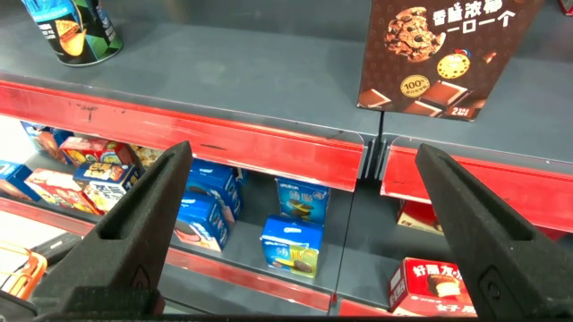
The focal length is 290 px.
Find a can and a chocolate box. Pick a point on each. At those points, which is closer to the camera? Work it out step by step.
Can: at (72, 21), depth ≈ 28.2 cm
Chocolate box: at (442, 44), depth ≈ 18.9 cm
Compare the depths: 18.9 < 28.2
Closer: chocolate box
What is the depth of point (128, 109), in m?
0.273
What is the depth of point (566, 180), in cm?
19.7
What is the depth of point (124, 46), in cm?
33.6
